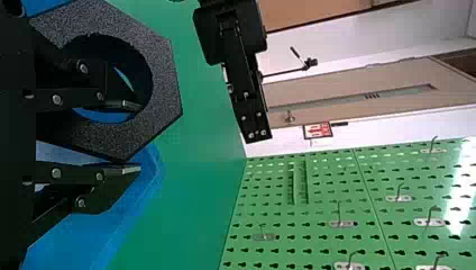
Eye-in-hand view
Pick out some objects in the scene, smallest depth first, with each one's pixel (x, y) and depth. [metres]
metal pegboard hook: [429, 222]; 0.721 m
green pegboard: [404, 206]; 0.787 m
metal pegboard hook: [339, 224]; 0.791 m
metal pegboard hook: [399, 198]; 0.821 m
metal pegboard hook: [263, 235]; 0.825 m

